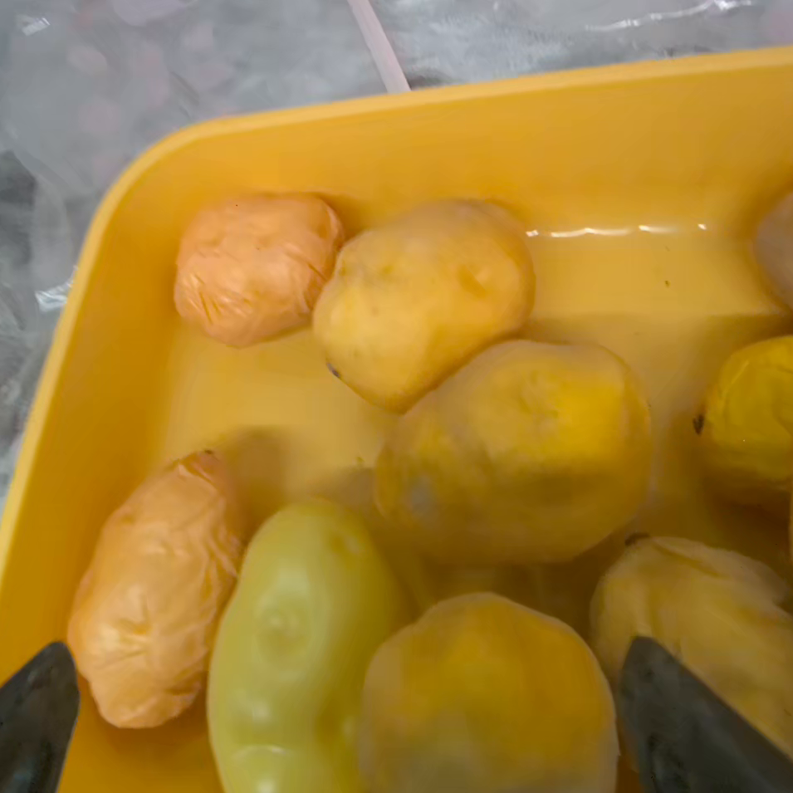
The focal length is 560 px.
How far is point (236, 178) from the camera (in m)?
0.255
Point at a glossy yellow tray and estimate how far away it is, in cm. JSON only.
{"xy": [643, 161], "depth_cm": 22.9}
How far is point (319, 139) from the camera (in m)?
0.238
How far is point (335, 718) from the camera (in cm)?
16.8
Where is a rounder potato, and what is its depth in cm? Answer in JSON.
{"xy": [432, 286], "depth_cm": 20.2}
